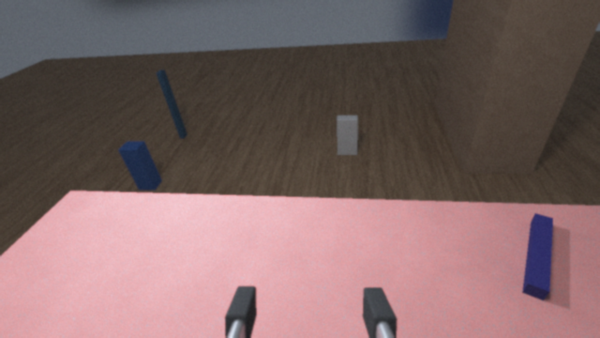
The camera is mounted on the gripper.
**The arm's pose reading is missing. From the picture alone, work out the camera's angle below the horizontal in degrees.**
Approximately 37°

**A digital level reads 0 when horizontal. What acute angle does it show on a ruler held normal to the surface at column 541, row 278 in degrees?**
Approximately 90°

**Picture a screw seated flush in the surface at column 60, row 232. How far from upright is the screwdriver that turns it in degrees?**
Approximately 0°

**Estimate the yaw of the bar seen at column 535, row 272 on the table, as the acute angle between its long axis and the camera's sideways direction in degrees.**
Approximately 57°

